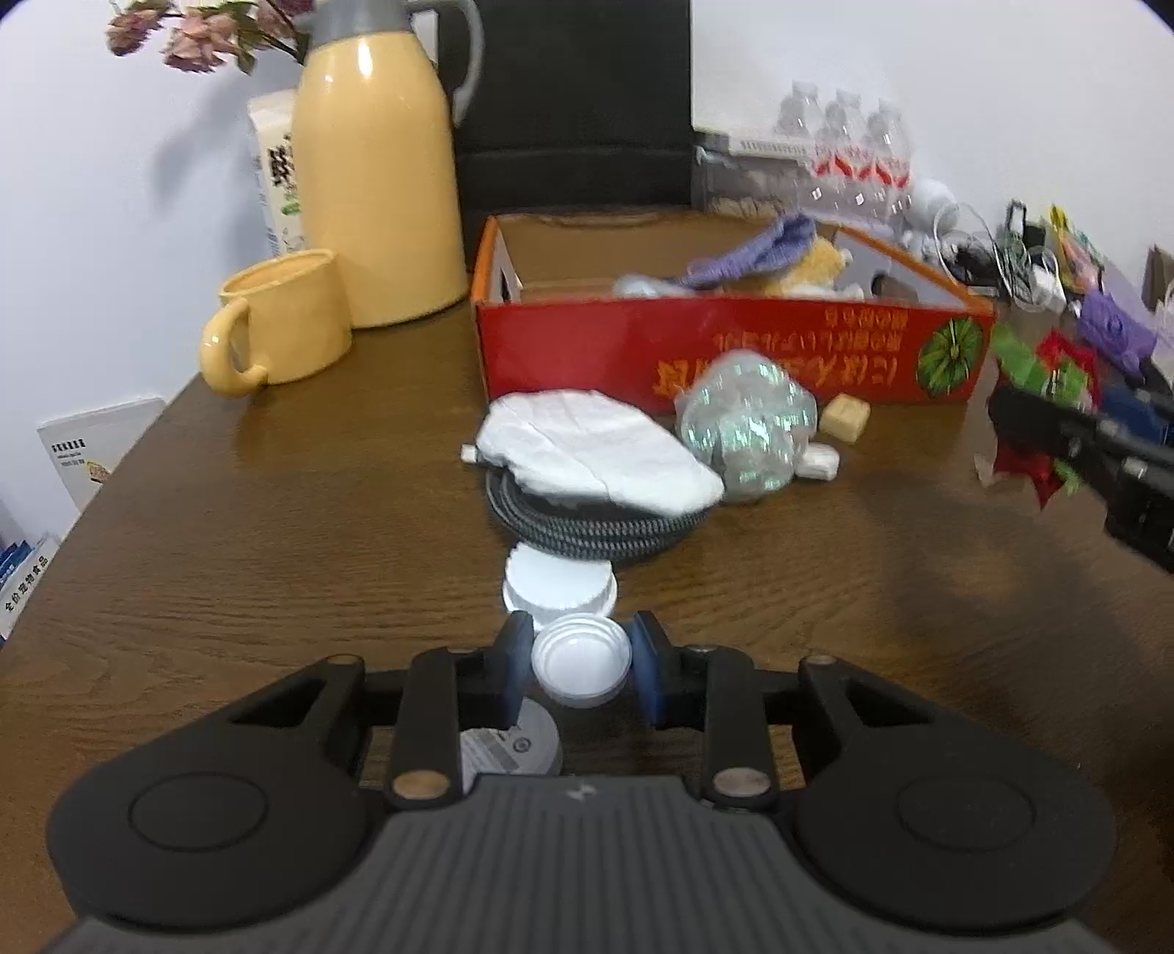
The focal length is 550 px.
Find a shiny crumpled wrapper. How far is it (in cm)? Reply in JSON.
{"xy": [749, 430], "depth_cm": 20.8}
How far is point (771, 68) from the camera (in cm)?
49.1
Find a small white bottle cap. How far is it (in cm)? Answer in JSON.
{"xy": [582, 668], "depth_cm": 13.1}
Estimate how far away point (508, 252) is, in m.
0.43
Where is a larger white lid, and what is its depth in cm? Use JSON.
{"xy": [560, 582], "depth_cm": 18.4}
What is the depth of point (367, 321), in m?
0.41
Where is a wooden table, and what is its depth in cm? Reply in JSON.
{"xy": [294, 529], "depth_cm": 23.3}
